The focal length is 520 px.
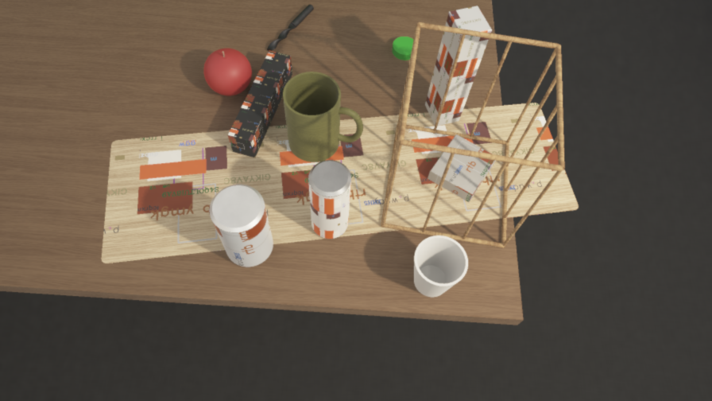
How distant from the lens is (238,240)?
0.639 m

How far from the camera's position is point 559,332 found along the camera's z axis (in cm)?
135.6

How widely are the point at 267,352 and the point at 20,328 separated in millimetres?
618

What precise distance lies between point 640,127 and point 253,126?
1410 mm

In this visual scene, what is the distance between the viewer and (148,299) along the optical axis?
28.23 inches

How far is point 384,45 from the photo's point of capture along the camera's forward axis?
0.930 metres

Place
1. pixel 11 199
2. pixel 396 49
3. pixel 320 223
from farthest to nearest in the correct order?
1. pixel 396 49
2. pixel 11 199
3. pixel 320 223

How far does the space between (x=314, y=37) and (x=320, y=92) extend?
0.201 m

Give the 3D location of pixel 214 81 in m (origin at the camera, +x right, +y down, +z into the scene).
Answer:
(-0.221, -0.185, 0.814)

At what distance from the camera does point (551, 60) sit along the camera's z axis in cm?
66.9

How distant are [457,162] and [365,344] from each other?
2.253 feet

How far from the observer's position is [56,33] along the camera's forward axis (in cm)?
90.8

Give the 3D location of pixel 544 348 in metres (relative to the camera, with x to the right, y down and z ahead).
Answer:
(0.483, 0.379, 1.334)

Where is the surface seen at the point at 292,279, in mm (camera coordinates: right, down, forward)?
(-88, 109, 717)

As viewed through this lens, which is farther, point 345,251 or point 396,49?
point 396,49

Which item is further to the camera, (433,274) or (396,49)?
(396,49)

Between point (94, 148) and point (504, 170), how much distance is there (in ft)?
2.085

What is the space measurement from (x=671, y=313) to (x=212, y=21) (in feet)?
4.417

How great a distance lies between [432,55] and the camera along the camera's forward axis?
0.925 metres

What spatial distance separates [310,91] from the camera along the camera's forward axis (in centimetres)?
77.7

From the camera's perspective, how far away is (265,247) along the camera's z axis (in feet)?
2.283

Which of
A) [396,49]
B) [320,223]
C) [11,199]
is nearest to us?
[320,223]
